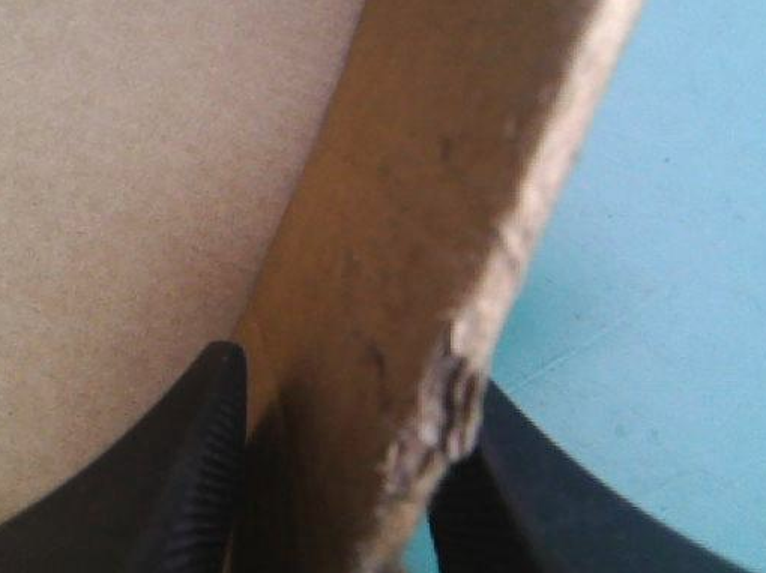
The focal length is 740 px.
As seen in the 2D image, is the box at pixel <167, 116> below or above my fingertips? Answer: above
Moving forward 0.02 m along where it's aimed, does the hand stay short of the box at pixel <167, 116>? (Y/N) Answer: Y
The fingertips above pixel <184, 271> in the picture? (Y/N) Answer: N
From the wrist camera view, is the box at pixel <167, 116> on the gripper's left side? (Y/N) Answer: Y
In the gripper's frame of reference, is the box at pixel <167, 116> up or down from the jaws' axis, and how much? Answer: 0.035 m up
